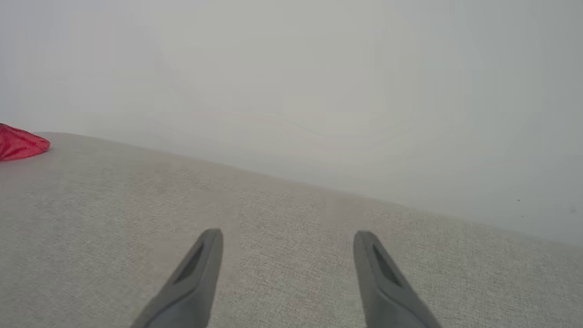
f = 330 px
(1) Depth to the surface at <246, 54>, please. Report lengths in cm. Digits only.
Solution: 47.8
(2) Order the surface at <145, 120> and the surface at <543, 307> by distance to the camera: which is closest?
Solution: surface at <543, 307>
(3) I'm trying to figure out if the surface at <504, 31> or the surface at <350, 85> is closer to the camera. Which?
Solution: surface at <504, 31>
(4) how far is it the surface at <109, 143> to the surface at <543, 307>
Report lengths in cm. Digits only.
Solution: 52.4
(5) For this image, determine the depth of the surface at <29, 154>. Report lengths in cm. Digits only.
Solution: 43.1
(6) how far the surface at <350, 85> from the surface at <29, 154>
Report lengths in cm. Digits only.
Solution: 44.0
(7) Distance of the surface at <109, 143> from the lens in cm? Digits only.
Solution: 47.7
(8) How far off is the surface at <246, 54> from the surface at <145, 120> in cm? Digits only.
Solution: 25.0
